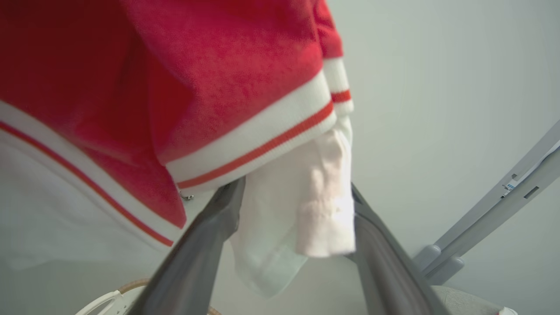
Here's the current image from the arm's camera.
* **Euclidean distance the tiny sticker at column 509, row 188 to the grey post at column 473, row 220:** 0.100 metres
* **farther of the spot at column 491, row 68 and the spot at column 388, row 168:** the spot at column 388, row 168
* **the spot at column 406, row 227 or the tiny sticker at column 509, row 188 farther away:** the spot at column 406, row 227
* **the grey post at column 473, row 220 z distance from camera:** 0.475 metres
